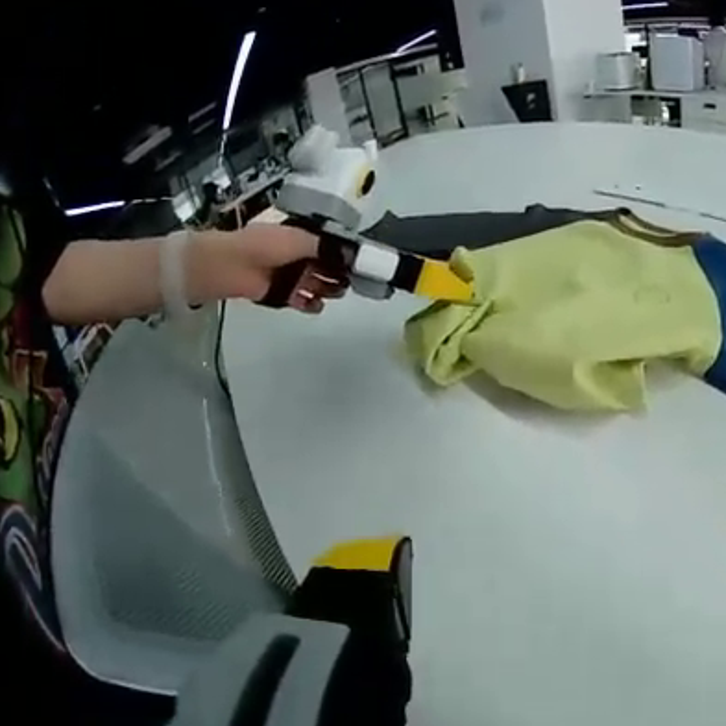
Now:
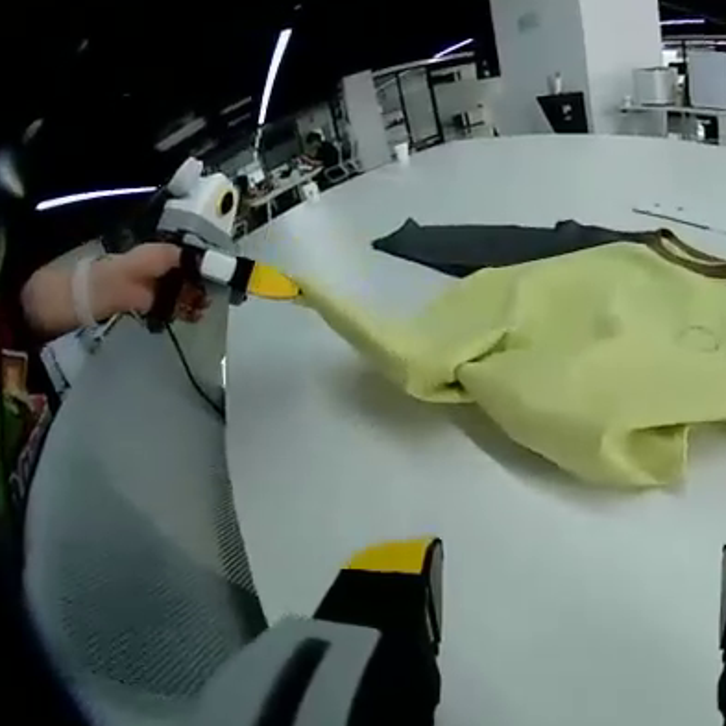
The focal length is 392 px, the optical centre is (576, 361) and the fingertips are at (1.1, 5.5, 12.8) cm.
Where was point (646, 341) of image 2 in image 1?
[606, 298]
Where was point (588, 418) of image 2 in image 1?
[559, 356]
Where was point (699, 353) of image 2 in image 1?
[652, 305]
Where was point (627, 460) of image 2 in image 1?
[594, 390]
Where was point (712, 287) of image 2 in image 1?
[664, 254]
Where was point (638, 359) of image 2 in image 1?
[599, 310]
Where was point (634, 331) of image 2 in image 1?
[597, 293]
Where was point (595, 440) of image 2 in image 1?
[567, 376]
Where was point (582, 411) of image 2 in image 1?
[554, 351]
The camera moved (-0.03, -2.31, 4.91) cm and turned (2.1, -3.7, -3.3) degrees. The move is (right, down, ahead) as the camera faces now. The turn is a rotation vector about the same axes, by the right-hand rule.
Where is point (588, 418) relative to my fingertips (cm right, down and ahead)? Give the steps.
Same point in image 1: (559, 356)
Lens distortion: small
Without the rotation = (559, 356) rotated by (-2.1, 3.7, 3.3) degrees = (584, 370)
Disparity in y = 370 - 418 = -48 px
Pixels from centre = 370 - 361 = 9 px
Depth = (focal length * move down - pixels from centre * move ahead) / disparity = (392 * (-2.31) - 9 * 4.91) / (-48) = (-905.52 - 44.19) / (-48) = -949.71 / (-48) = 19.8 cm
Right of the camera = (x - centre x) * depth / focal length = (588 - 576) * 19.8 / 392 = 0.6 cm
Down from the camera = (y - centre y) * depth / focal length = (418 - 361) * 19.8 / 392 = 2.9 cm
From the fingertips = (right, down, depth) - fingertips = (0.6, 2.9, 19.8) - (1.1, 5.5, 12.8) = (-0.5, -2.6, 7.0) cm
Between the fingers? no
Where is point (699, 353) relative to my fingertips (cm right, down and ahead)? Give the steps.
Same point in image 1: (652, 305)
Lens distortion: small
Without the rotation = (652, 305) rotated by (-2.1, 3.7, 3.3) degrees = (681, 324)
Disparity in y = 324 - 353 = -29 px
Pixels from centre = 324 - 361 = -37 px
Depth = (focal length * move down - pixels from centre * move ahead) / disparity = (392 * (-2.31) - (-37) * 4.91) / (-29) = (-905.52 - (-181.67)) / (-29) = -723.85 / (-29) = 25.0 cm
Right of the camera: about 8.1 cm
Down from the camera: about -0.5 cm
From the fingertips = (right, down, depth) - fingertips = (8.1, -0.5, 25.0) - (1.1, 5.5, 12.8) = (7.0, -6.0, 12.2) cm
Between the fingers? no
